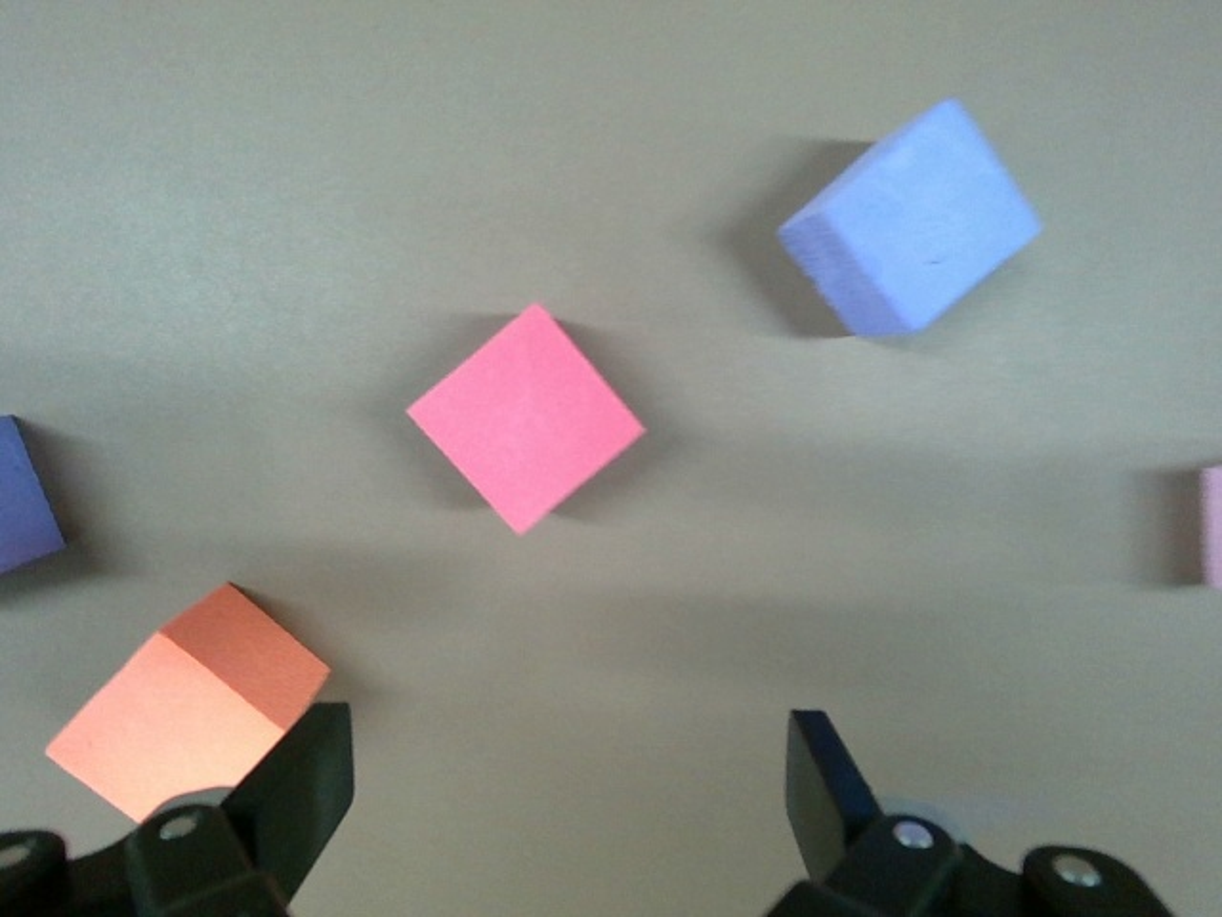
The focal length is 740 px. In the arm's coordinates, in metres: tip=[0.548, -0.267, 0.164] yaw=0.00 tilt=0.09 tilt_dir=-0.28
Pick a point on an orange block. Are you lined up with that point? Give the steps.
Orange block: pixel (222, 679)
Going straight down, the gripper lands at: (561, 564)
Error right in the image ≈ -0.125 m
Error up in the image ≈ -0.024 m
Image right, in the arm's axes = (cos(yaw), sin(yaw)) = (cos(0.00), sin(0.00)) = (1.000, 0.000)
Image up, in the arm's axes = (-sin(yaw), cos(yaw)) = (0.000, 1.000)
Move = error right × image right + error up × image up = -0.125 × (1.000, 0.000) + (-0.024) × (0.000, 1.000) = (-0.125, -0.024) m
Target = tip + move = (0.548, -0.267) + (-0.125, -0.024) = (0.423, -0.291) m
Distance to move = √((-0.125)² + (-0.024)²) = 0.127 m
Lined up (within 0.02 m)? 0.127 ≥ 0.02, so no
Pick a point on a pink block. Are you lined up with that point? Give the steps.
Pink block: pixel (524, 419)
Going straight down, the gripper lands at: (561, 564)
Error right in the image ≈ -0.012 m
Error up in the image ≈ 0.068 m
Image right, in the arm's axes = (cos(yaw), sin(yaw)) = (cos(0.00), sin(0.00)) = (1.000, 0.000)
Image up, in the arm's axes = (-sin(yaw), cos(yaw)) = (0.000, 1.000)
Move = error right × image right + error up × image up = -0.012 × (1.000, 0.000) + 0.068 × (0.000, 1.000) = (-0.012, 0.068) m
Target = tip + move = (0.548, -0.267) + (-0.012, 0.068) = (0.536, -0.199) m
Distance to move = √((-0.012)² + 0.068²) = 0.069 m
Lined up (within 0.02 m)? 0.069 ≥ 0.02, so no
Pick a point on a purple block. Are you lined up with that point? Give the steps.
Purple block: pixel (31, 535)
Going straight down, the gripper lands at: (561, 564)
Error right in the image ≈ -0.213 m
Error up in the image ≈ 0.024 m
Image right, in the arm's axes = (cos(yaw), sin(yaw)) = (cos(0.00), sin(0.00)) = (1.000, 0.000)
Image up, in the arm's axes = (-sin(yaw), cos(yaw)) = (0.000, 1.000)
Move = error right × image right + error up × image up = -0.213 × (1.000, 0.000) + 0.024 × (0.000, 1.000) = (-0.213, 0.024) m
Target = tip + move = (0.548, -0.267) + (-0.213, 0.024) = (0.335, -0.243) m
Distance to move = √((-0.213)² + 0.024²) = 0.214 m
Lined up (within 0.02 m)? 0.214 ≥ 0.02, so no
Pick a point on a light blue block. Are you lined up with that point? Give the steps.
Light blue block: pixel (927, 214)
Going straight down, the gripper lands at: (561, 564)
Error right in the image ≈ 0.134 m
Error up in the image ≈ 0.137 m
Image right, in the arm's axes = (cos(yaw), sin(yaw)) = (cos(0.00), sin(0.00)) = (1.000, 0.000)
Image up, in the arm's axes = (-sin(yaw), cos(yaw)) = (0.000, 1.000)
Move = error right × image right + error up × image up = 0.134 × (1.000, 0.000) + 0.137 × (0.000, 1.000) = (0.134, 0.137) m
Target = tip + move = (0.548, -0.267) + (0.134, 0.137) = (0.682, -0.130) m
Distance to move = √(0.134² + 0.137²) = 0.192 m
Lined up (within 0.02 m)? 0.192 ≥ 0.02, so no
